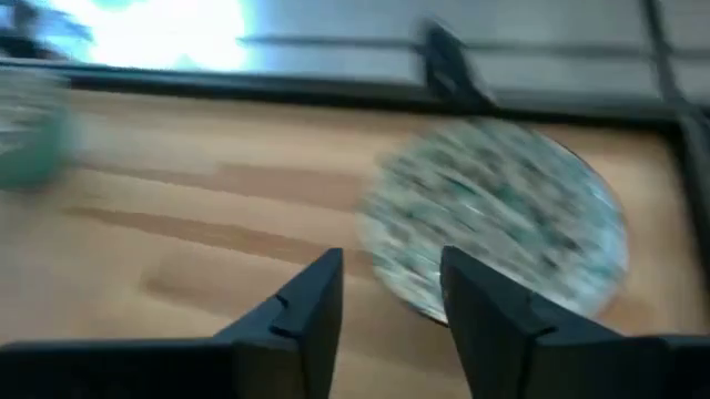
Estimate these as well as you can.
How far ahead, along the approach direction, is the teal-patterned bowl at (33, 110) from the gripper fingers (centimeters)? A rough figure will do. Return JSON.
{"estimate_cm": 25}
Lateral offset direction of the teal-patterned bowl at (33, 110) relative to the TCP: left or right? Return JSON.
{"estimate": "left"}
